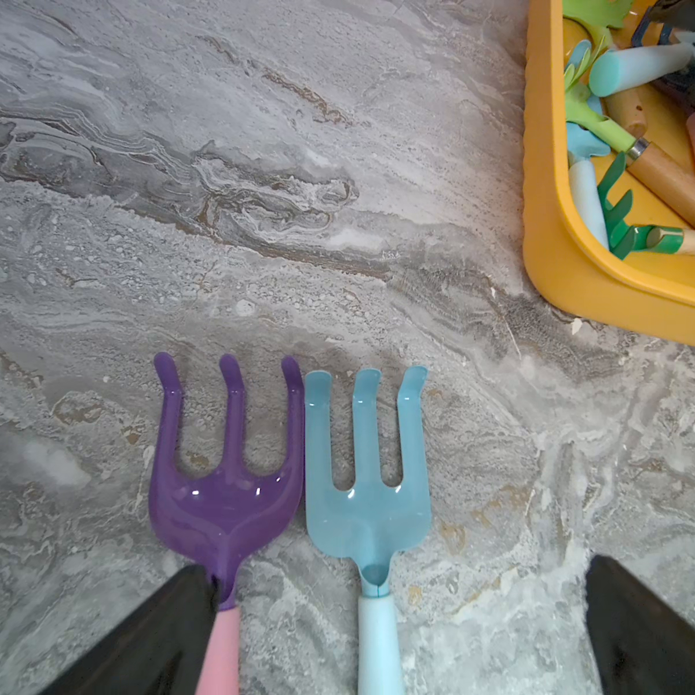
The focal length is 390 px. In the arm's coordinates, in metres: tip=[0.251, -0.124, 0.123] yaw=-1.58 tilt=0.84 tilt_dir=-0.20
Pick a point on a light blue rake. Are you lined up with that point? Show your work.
Light blue rake: at (368, 511)
Spot straight below the gripper: (356, 542)
Error right in the image ≈ 0.006 m
Error up in the image ≈ 0.013 m
Image right, in the arm's axes = (cos(yaw), sin(yaw)) = (cos(-1.58), sin(-1.58)) = (-0.009, -1.000)
Image up, in the arm's axes = (-sin(yaw), cos(yaw)) = (1.000, -0.009)
Move = error right × image right + error up × image up = 0.006 × (-0.009, -1.000) + 0.013 × (1.000, -0.009) = (0.013, -0.006) m
New position = tip + move = (0.251, -0.124) + (0.013, -0.006) = (0.264, -0.130) m
Distance to move = √(0.013² + (-0.006)²) = 0.014 m
Lined up (within 0.02 m)? 0.014 < 0.02, so yes
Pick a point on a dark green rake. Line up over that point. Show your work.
Dark green rake: at (619, 210)
Spot straight below the gripper: (356, 542)
Error right in the image ≈ 0.180 m
Error up in the image ≈ 0.200 m
Image right, in the arm's axes = (cos(yaw), sin(yaw)) = (cos(-1.58), sin(-1.58)) = (-0.009, -1.000)
Image up, in the arm's axes = (-sin(yaw), cos(yaw)) = (1.000, -0.009)
Move = error right × image right + error up × image up = 0.180 × (-0.009, -1.000) + 0.200 × (1.000, -0.009) = (0.198, -0.182) m
New position = tip + move = (0.251, -0.124) + (0.198, -0.182) = (0.449, -0.306) m
Distance to move = √(0.198² + (-0.182)²) = 0.269 m
Lined up before moving (within 0.02 m)? 0.269 ≥ 0.02, so no
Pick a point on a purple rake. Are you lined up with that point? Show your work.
Purple rake: at (223, 511)
Spot straight below the gripper: (356, 542)
Error right in the image ≈ -0.062 m
Error up in the image ≈ 0.014 m
Image right, in the arm's axes = (cos(yaw), sin(yaw)) = (cos(-1.58), sin(-1.58)) = (-0.009, -1.000)
Image up, in the arm's axes = (-sin(yaw), cos(yaw)) = (1.000, -0.009)
Move = error right × image right + error up × image up = -0.062 × (-0.009, -1.000) + 0.014 × (1.000, -0.009) = (0.015, 0.062) m
New position = tip + move = (0.251, -0.124) + (0.015, 0.062) = (0.266, -0.062) m
Distance to move = √(0.015² + 0.062²) = 0.064 m
Lined up (within 0.02 m)? 0.064 ≥ 0.02, so no
